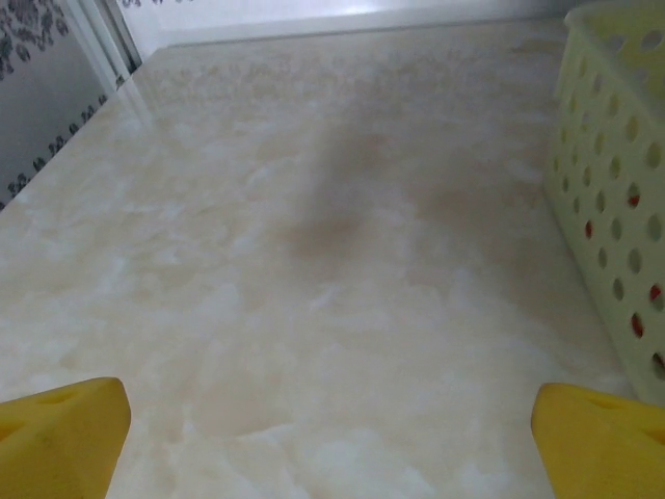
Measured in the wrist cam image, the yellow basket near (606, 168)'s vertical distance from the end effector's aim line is 3.5 cm up.
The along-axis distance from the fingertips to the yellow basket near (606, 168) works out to 7.5 cm.
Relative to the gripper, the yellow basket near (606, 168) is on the right.
